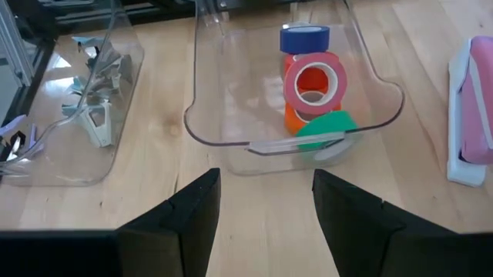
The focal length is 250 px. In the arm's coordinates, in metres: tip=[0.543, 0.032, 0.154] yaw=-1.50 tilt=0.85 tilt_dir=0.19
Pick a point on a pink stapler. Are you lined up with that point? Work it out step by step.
Pink stapler: at (471, 65)
Going straight down, the gripper lands at: (276, 229)
Error right in the image ≈ 0.217 m
Error up in the image ≈ 0.157 m
Image right, in the arm's axes = (cos(yaw), sin(yaw)) = (cos(-1.50), sin(-1.50)) = (0.071, -0.997)
Image up, in the arm's axes = (-sin(yaw), cos(yaw)) = (0.997, 0.071)
Move = error right × image right + error up × image up = 0.217 × (0.071, -0.997) + 0.157 × (0.997, 0.071) = (0.172, -0.205) m
New position = tip + move = (0.543, 0.032) + (0.172, -0.205) = (0.715, -0.173) m
Distance to move = √(0.172² + (-0.205)²) = 0.268 m
Lined up (within 0.02 m)? 0.268 ≥ 0.02, so no
